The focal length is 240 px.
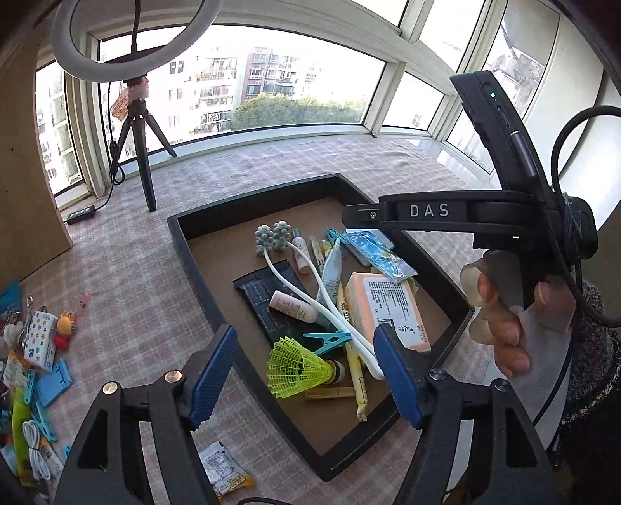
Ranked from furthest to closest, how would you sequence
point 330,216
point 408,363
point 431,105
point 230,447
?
point 431,105 → point 330,216 → point 230,447 → point 408,363

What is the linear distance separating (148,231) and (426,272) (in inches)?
17.33

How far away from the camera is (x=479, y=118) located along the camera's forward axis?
0.269ft

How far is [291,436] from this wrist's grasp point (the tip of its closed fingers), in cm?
11.4

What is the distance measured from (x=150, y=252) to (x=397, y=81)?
88.7cm

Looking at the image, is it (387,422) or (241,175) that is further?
(241,175)

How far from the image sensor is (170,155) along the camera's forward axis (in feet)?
1.31

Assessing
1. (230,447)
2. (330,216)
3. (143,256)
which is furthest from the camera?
(330,216)

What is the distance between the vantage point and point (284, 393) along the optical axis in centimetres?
20.2

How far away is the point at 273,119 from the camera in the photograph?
549 mm

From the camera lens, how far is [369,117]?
747 millimetres

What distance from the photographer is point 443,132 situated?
110.8 cm

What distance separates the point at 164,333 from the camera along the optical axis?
0.23 m

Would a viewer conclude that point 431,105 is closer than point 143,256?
No

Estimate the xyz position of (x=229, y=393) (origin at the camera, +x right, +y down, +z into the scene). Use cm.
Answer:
(-7.9, 13.4, 21.1)

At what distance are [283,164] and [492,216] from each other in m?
0.48

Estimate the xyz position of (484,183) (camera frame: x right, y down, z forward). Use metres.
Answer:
(0.959, -0.425, 0.962)

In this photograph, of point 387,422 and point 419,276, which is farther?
point 419,276

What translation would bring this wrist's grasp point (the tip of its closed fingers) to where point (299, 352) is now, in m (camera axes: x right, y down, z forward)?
(-0.006, 0.048, 0.079)

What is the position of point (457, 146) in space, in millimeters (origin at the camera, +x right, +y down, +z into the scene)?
(938, -724, 1126)

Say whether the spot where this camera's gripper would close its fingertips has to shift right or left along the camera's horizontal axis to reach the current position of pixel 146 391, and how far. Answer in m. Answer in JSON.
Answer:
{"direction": "left", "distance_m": 0.058}

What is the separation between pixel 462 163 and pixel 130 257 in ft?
4.75

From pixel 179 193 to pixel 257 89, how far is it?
1.056ft

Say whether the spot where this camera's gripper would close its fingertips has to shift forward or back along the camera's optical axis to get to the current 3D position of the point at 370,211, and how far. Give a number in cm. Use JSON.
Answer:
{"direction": "forward", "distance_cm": 2.6}

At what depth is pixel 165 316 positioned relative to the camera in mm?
241

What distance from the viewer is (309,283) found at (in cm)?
31.5

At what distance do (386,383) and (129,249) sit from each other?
1.290 ft
